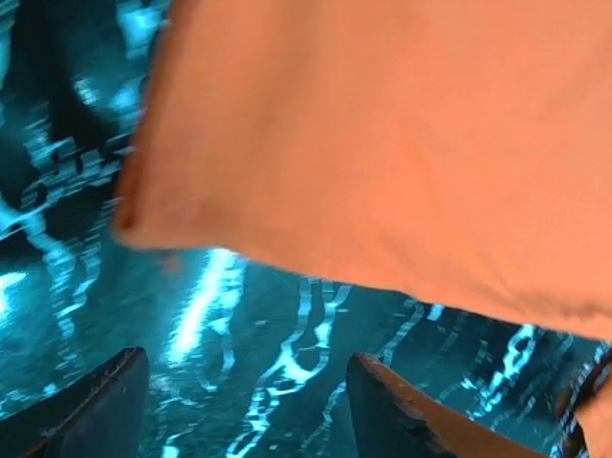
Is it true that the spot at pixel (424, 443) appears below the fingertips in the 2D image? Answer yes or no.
yes
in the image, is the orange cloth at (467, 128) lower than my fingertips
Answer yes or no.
no
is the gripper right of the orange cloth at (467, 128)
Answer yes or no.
no
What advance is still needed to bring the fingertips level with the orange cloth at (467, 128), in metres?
0.111
